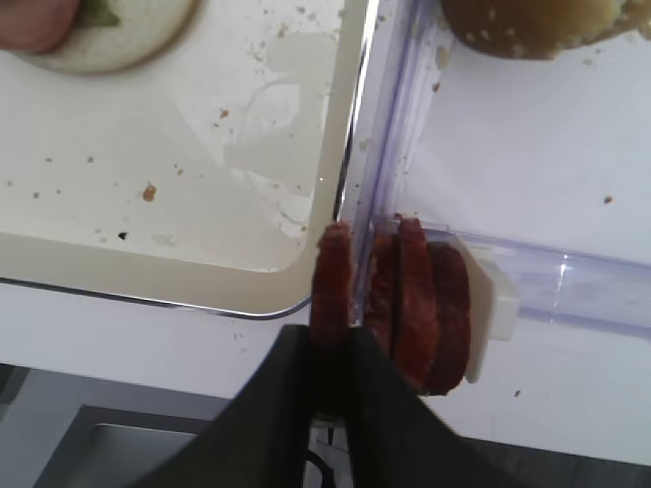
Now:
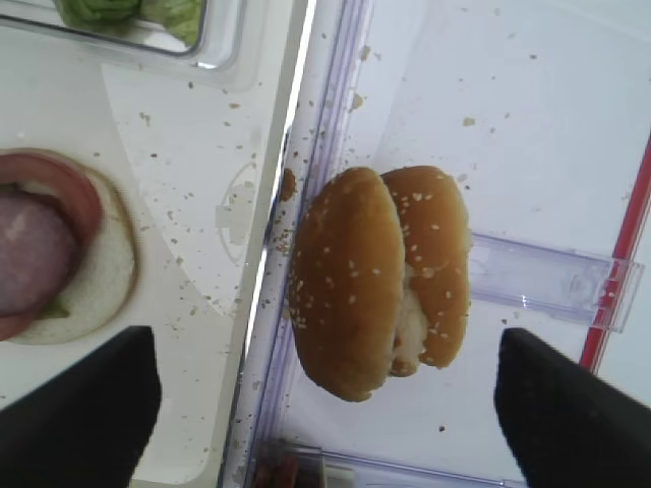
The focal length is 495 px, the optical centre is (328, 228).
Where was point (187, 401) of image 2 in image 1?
[278, 163]
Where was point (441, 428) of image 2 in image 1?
[608, 199]
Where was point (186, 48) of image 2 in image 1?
out of view
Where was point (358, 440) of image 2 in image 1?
[496, 217]
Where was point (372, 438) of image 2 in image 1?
[515, 214]
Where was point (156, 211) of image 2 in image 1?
out of view
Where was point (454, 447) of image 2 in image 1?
[623, 225]
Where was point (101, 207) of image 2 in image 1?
out of view
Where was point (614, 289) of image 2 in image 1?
out of view
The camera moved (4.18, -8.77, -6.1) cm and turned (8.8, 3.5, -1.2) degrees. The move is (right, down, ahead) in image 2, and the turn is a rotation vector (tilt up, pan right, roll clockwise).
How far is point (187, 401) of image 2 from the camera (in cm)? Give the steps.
In image 1: (278, 163)
Lens distortion: small
Without the rotation = (278, 163) rotated by (-8.8, -3.5, 1.2) degrees = (248, 238)
Shift in y = 238 - 401 = -163 px
Pixels from centre = 238 - 228 = 10 px
Depth = (focal length * move down - pixels from centre * move ahead) / shift = (495 * (-8.77) - 10 * (-6.1)) / (-163) = (-4341.15 - (-61)) / (-163) = -4280.15 / (-163) = 26.3 cm
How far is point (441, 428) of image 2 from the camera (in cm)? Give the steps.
In image 1: (608, 199)
Lens distortion: small
Without the rotation = (608, 199) rotated by (-8.8, -3.5, 1.2) degrees = (570, 280)
Shift in y = 280 - 428 = -148 px
Pixels from centre = 280 - 228 = 52 px
Depth = (focal length * move down - pixels from centre * move ahead) / shift = (495 * (-8.77) - 52 * (-6.1)) / (-148) = (-4341.15 - (-317.2)) / (-148) = -4023.95 / (-148) = 27.2 cm
